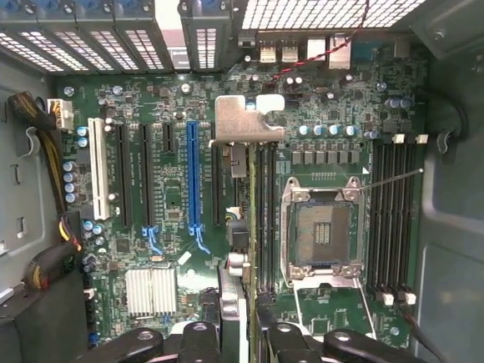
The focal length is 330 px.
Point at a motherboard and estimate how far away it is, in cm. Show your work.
Pixel: (178, 206)
Edge pixels: (66, 192), (419, 195)
Apparent span = sqrt((419 - 66)^2 + (195 - 192)^2) = 353 px
Actual span ≈ 31.8 cm
Distance = focal length * actual span / apparent span = 330 * 31.8 / 353 = 29.7 cm
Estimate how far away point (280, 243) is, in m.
0.30
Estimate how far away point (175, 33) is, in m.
0.20
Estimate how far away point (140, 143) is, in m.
0.28
